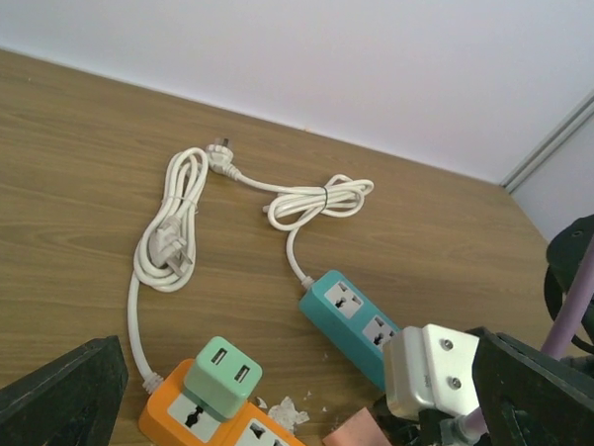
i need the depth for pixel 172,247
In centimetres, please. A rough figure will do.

The depth is 33 centimetres.

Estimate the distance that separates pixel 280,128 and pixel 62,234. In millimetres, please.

Roughly 379 millimetres in a straight line.

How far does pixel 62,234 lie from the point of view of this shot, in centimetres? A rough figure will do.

Pixel 62,234 sits about 34 centimetres away.

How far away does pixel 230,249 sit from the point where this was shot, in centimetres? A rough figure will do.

41 centimetres from the camera.

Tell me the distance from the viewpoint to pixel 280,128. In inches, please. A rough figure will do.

Maybe 25 inches.

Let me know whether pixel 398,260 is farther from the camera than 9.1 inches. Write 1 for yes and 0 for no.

1

